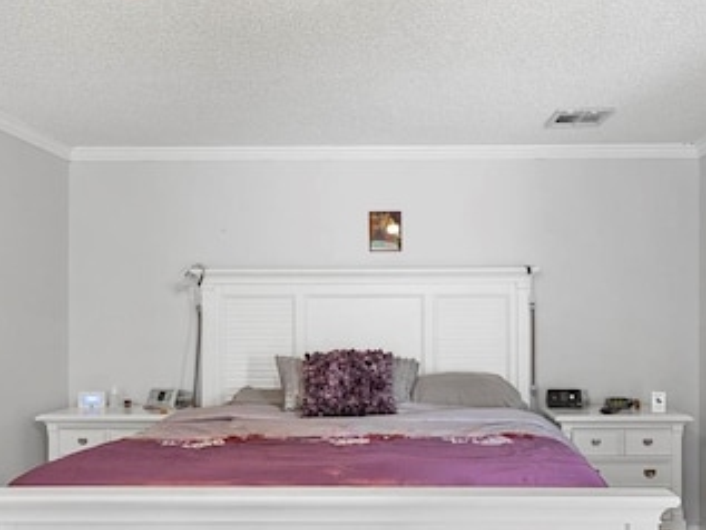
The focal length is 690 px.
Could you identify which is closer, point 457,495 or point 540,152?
point 457,495

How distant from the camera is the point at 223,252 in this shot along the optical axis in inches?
178

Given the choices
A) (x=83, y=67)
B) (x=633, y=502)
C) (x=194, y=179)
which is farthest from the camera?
(x=194, y=179)

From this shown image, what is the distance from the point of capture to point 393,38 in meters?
2.82

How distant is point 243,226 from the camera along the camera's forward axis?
4.51 metres

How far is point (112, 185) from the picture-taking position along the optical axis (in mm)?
4608

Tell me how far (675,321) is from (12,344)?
13.0 feet

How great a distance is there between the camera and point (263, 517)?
78.8 inches

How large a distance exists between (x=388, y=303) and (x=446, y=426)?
1249 millimetres

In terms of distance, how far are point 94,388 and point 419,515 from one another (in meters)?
3.14

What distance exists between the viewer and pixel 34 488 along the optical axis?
2.10 meters

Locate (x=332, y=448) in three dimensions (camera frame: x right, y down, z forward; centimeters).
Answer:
(-8, 73, 267)

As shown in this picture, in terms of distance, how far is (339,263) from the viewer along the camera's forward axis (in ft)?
14.5

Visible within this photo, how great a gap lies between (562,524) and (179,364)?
10.1 feet

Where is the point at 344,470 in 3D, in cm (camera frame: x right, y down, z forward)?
(-3, 70, 228)

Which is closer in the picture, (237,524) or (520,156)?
(237,524)

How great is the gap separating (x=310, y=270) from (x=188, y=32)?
6.00 ft

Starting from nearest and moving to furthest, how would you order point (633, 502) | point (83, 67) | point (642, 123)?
point (633, 502)
point (83, 67)
point (642, 123)

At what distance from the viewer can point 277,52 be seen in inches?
118

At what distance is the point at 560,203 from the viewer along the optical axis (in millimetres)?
4319

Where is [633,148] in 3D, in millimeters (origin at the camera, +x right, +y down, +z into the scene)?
(1783, -734, 4290)

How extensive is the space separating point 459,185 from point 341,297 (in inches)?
40.6

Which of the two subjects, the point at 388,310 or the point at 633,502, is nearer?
the point at 633,502
